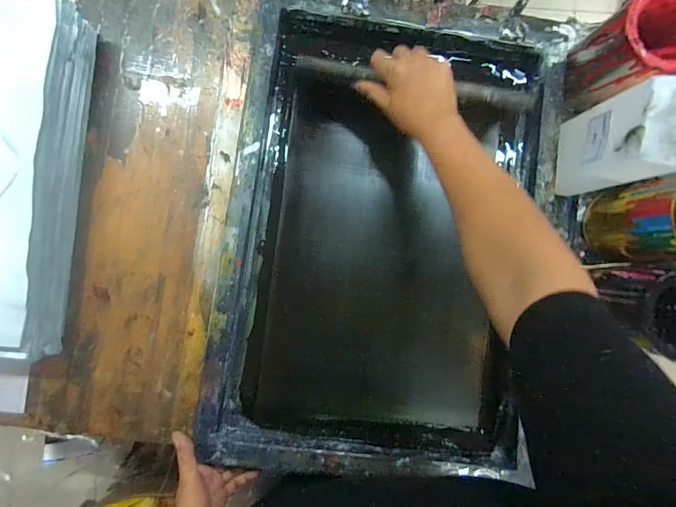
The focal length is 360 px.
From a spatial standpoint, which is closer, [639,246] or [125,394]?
[639,246]

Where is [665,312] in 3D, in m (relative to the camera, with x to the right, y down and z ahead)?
(0.390, 0.071, 0.438)

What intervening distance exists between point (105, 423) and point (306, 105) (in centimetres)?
58.0

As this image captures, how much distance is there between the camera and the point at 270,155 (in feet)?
1.733

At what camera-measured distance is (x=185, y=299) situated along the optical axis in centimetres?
55.0

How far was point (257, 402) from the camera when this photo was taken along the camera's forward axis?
0.494 meters

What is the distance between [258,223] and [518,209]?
1.108 ft

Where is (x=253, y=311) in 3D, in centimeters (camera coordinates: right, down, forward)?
(-12.3, 8.4, 50.8)

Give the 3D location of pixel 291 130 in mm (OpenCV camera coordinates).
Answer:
(-71, -184, 538)

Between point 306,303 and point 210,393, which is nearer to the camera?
point 210,393

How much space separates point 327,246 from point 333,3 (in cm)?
35.0

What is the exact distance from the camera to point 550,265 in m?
0.301

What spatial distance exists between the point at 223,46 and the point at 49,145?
28.4cm

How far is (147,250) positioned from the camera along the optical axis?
0.545 metres

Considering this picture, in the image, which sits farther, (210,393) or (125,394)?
(125,394)

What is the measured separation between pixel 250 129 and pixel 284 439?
1.391ft

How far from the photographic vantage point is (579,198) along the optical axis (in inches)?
22.76

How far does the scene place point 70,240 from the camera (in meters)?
0.526

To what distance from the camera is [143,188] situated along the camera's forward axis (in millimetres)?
542

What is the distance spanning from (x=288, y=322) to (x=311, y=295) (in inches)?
2.04

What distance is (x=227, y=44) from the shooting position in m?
0.552
